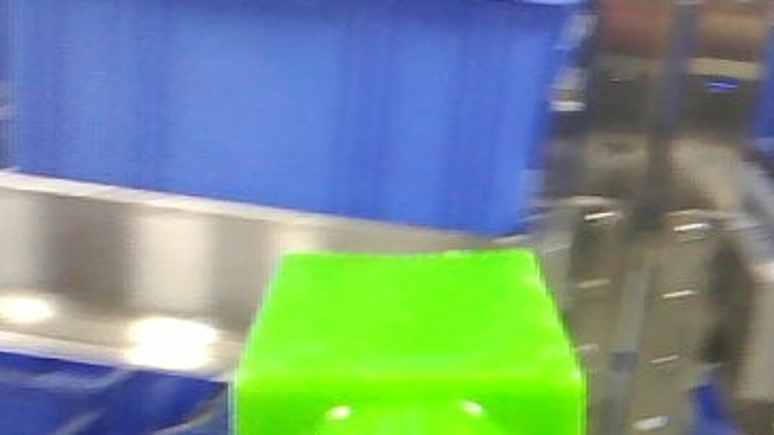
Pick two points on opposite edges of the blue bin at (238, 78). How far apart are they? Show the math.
Actual span ≈ 34.3 cm
Edge pixels: (11, 58), (546, 106)
Span in the image = √((546 − 11)² + (106 − 58)²) = 537 px
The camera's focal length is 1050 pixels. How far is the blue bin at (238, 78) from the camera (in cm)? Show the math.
Depth = focal length × actual span ÷ span in the image = 1050 × 34.3 ÷ 537 = 67.1 cm
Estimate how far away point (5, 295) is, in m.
0.650
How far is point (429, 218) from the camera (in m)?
0.625
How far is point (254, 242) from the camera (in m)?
0.580
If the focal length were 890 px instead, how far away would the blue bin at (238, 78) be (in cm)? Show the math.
Depth = focal length × actual span ÷ span in the image = 890 × 34.3 ÷ 537 = 56.8 cm
